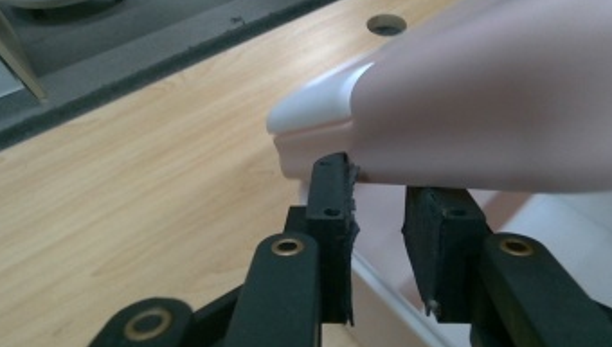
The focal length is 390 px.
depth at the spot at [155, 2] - 67.6in
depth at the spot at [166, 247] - 12.3in
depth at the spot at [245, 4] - 65.6in
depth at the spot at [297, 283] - 2.5in
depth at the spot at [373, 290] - 5.8in
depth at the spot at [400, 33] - 18.1in
